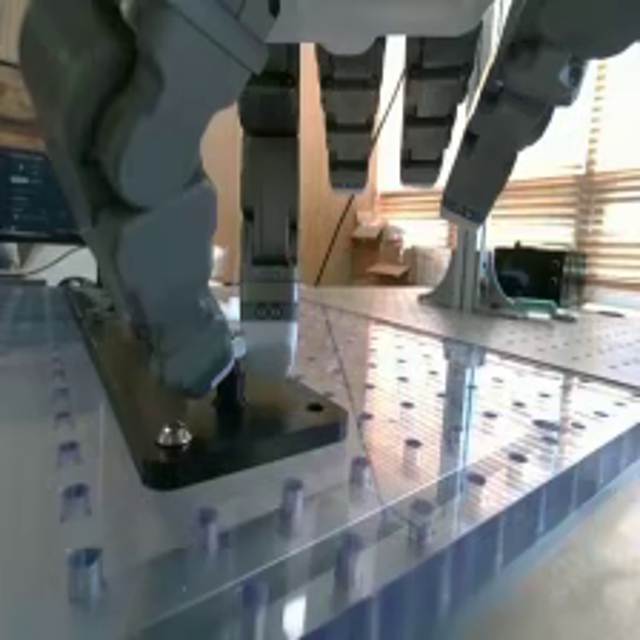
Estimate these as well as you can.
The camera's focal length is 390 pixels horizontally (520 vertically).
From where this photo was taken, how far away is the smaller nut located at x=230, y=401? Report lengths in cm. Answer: approx. 13.2 cm
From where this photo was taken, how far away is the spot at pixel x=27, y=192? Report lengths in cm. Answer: approx. 91.0 cm
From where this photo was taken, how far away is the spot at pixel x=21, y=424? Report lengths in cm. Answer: approx. 12.8 cm
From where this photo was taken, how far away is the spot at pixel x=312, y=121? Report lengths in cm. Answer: approx. 321.9 cm
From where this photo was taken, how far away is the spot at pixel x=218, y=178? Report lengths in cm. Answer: approx. 273.2 cm
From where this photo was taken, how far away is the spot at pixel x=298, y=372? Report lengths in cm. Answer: approx. 20.1 cm
